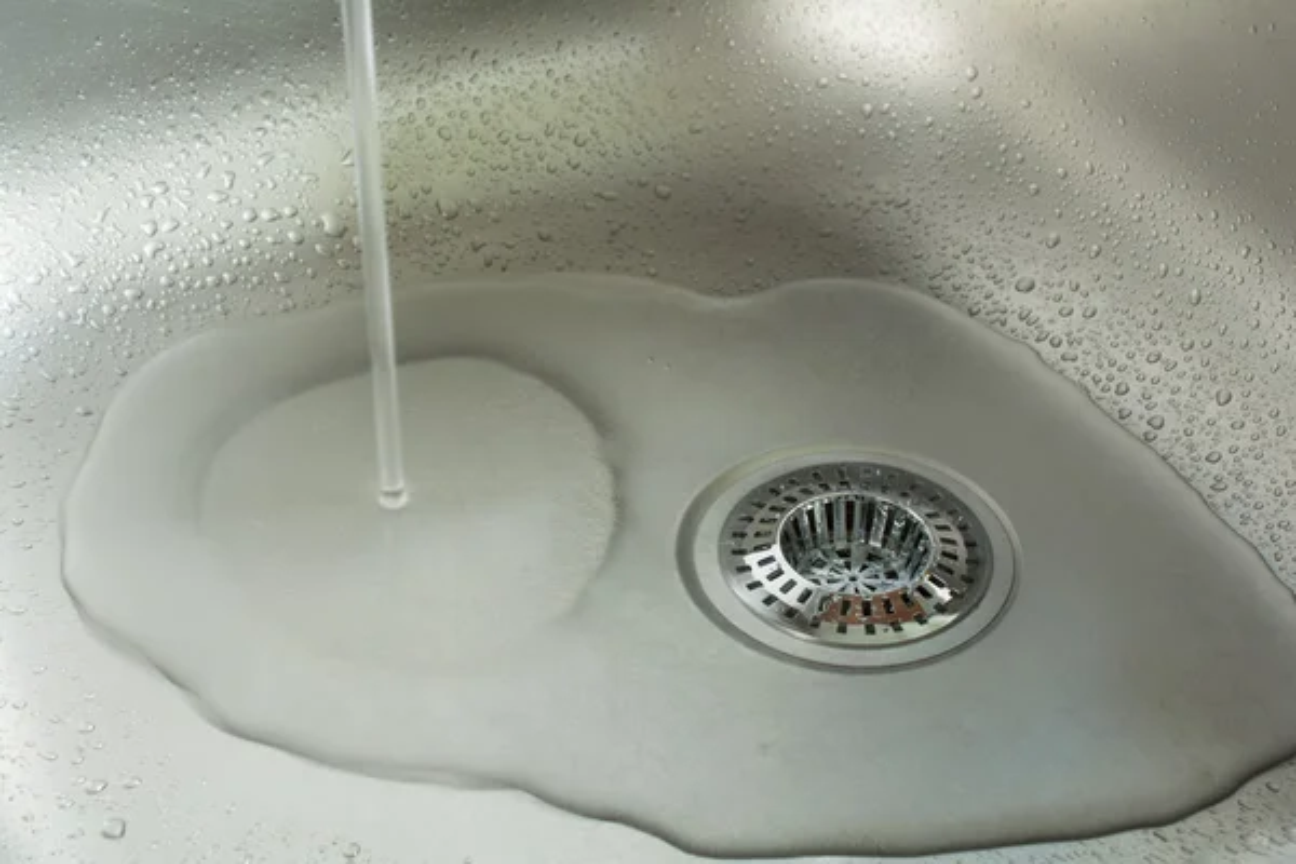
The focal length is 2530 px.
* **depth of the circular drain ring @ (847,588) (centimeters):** 64.6
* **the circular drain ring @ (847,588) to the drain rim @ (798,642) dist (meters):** 0.026
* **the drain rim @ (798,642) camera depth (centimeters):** 62.8
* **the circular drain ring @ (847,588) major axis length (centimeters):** 8.7
